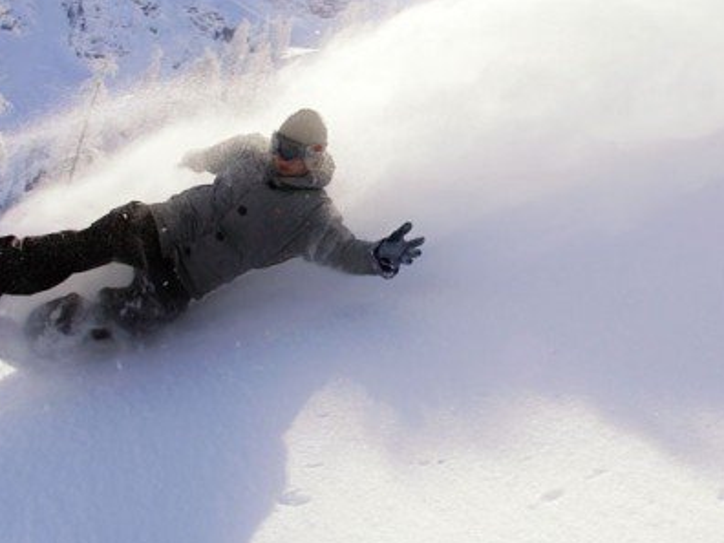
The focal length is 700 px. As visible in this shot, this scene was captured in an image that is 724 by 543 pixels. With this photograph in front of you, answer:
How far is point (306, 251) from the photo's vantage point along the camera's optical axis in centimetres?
386

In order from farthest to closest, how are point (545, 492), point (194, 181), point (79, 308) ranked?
1. point (194, 181)
2. point (79, 308)
3. point (545, 492)

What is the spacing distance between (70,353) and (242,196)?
3.88ft

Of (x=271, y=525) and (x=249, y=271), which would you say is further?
(x=249, y=271)

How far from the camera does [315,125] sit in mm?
3738

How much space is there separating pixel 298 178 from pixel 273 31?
72.1 meters

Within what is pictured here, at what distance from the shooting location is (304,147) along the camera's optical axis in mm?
3750

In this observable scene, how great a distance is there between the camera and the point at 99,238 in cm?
368

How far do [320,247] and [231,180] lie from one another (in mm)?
654

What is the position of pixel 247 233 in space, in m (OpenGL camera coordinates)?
(-0.62, 0.21, -3.85)

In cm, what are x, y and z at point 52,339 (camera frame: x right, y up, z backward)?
(-156, -33, -365)

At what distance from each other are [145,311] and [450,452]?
6.22ft

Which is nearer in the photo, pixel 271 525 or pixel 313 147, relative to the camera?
pixel 271 525

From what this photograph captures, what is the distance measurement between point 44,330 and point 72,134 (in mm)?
32590

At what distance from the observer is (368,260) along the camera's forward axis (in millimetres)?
3619

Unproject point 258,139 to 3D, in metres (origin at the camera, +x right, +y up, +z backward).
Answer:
(-0.63, 0.81, -4.29)

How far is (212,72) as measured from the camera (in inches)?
2001

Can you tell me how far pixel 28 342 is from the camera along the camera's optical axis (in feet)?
11.9

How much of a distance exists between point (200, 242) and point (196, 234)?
5 cm

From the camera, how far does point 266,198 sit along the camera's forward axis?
383cm

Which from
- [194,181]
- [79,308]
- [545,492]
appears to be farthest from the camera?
[194,181]

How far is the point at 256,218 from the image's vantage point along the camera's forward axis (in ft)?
12.6

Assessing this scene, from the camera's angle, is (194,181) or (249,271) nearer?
(249,271)
